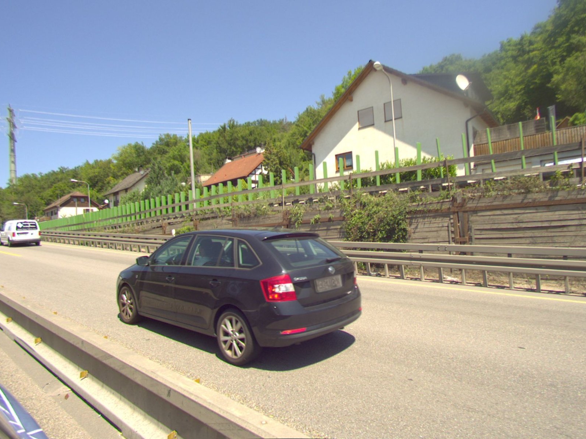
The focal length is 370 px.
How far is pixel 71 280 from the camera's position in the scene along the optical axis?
34.3ft

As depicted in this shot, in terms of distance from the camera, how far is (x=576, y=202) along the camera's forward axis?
7962 mm

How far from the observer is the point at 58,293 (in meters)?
8.53

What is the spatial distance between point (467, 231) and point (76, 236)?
84.3 feet

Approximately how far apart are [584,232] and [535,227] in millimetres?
901

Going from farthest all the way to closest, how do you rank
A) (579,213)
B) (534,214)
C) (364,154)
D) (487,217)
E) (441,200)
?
1. (364,154)
2. (441,200)
3. (487,217)
4. (534,214)
5. (579,213)

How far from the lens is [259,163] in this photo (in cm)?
4755

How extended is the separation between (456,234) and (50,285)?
1078cm

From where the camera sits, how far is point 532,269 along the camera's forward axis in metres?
7.47

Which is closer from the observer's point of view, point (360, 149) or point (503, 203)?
point (503, 203)

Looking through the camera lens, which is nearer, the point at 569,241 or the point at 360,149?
the point at 569,241

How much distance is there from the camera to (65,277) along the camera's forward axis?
11.0 metres

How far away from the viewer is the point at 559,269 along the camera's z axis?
7.21 meters

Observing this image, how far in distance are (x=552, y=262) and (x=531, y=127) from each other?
16.0 m

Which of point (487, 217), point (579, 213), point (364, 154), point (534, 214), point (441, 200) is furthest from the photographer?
point (364, 154)

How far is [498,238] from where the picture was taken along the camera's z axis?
9.02m

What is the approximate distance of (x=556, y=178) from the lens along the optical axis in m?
8.75

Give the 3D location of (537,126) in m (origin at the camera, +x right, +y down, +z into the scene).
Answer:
(13.28, -4.89, 19.73)

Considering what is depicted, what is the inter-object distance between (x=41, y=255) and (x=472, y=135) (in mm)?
25029

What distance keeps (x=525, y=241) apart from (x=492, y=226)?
0.78 metres

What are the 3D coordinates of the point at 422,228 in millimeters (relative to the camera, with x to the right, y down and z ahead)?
(3654, 235, 10276)

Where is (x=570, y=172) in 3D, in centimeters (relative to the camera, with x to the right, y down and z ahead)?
(636, -104, 831)

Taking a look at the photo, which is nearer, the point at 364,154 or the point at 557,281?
the point at 557,281
